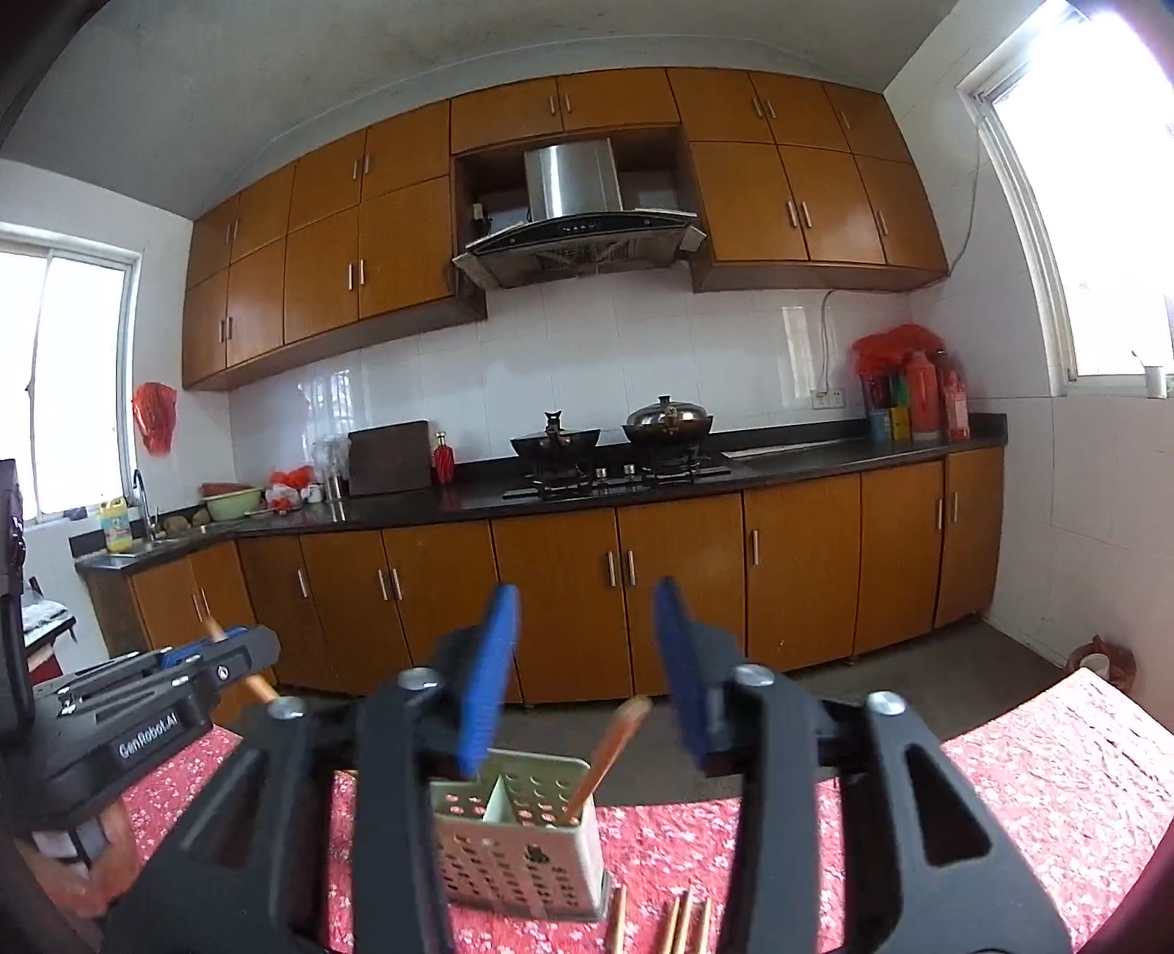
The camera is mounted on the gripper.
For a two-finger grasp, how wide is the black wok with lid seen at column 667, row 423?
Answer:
~175 millimetres
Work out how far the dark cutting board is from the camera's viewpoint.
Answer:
~1804 millimetres
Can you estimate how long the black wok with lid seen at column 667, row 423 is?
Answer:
~283 millimetres
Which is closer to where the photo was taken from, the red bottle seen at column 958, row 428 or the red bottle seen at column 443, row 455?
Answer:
the red bottle seen at column 958, row 428
